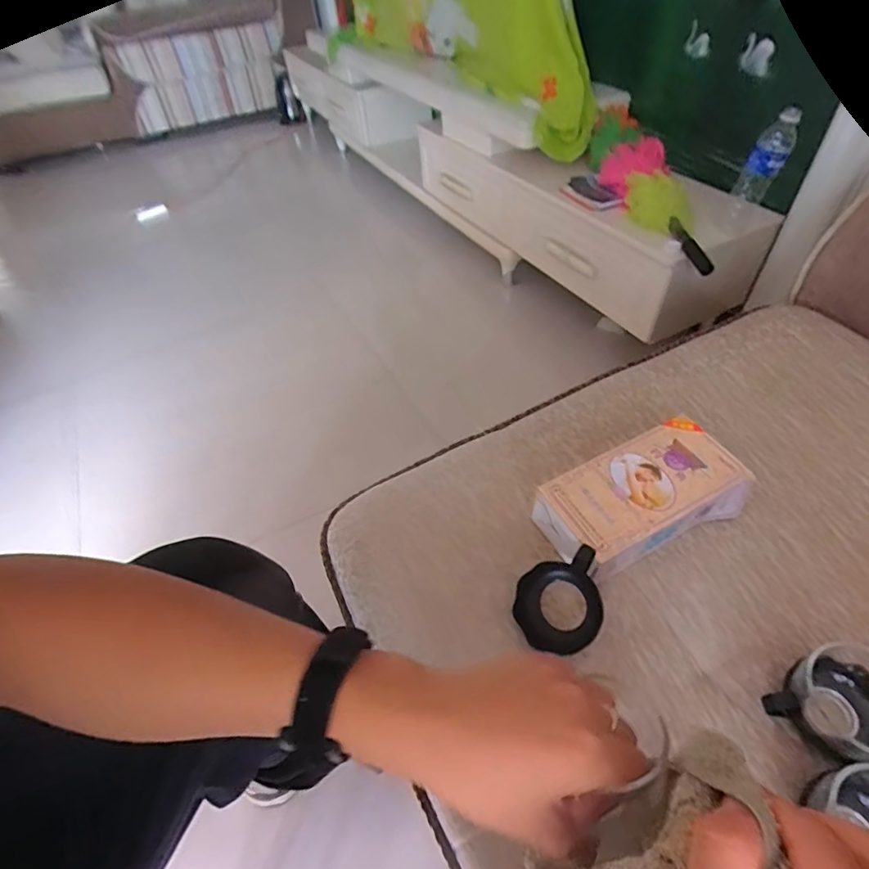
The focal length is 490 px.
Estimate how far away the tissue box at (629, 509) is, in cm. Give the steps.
Endpoints: (551, 544), (732, 453)
Physical size ≈ 20.7 cm
Size in pixels = sqrt((732 - 551)^2 + (544 - 453)^2) = 203 px
Distance = focal length * physical size / size in pixels = 490 * 20.7 / 203 = 50.0 cm
